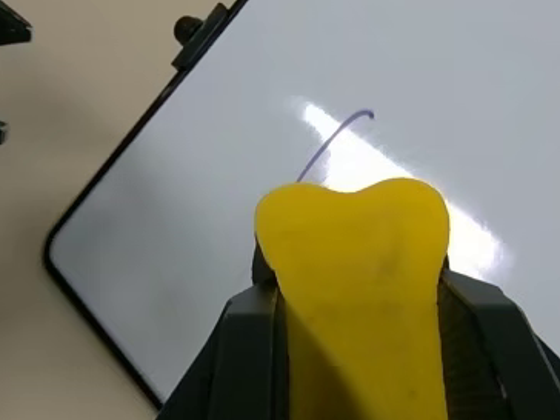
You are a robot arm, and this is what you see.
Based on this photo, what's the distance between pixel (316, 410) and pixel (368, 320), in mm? About 16 millimetres
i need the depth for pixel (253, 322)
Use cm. About 8.1 centimetres
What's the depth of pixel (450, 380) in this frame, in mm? About 87 millimetres
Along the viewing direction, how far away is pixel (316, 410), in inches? About 3.5 inches
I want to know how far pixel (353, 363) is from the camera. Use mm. About 91 millimetres
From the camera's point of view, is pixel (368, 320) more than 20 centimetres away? No
